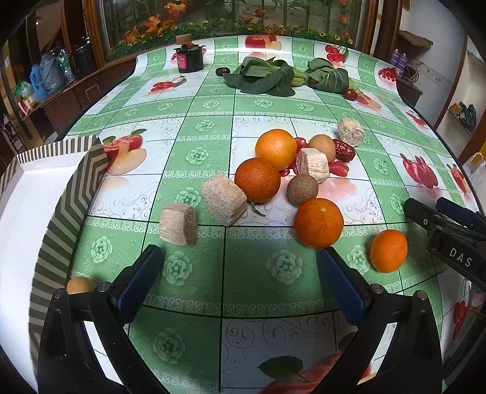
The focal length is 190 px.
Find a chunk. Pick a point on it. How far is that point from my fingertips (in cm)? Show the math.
Where the fingertips would meet: pixel (240, 246), depth ≈ 13.1 cm
Chunk: pixel (225, 198), depth ≈ 11.2 cm
Ahead = object depth - fingertip depth = 11.2 - 13.1 = -1.9 cm
Right of the fingertips ≈ -0.9 cm
Down from the fingertips ≈ -3.4 cm
Total distance = sqrt(ahead^2 + right^2 + down^2) = sqrt((-1.9)^2 + (-0.9)^2 + (-3.4)^2) = 4.0 cm
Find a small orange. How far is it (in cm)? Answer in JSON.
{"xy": [388, 248], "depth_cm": 9.1}
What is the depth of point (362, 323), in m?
0.052
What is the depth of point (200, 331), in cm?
8.4
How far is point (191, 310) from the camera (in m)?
0.092
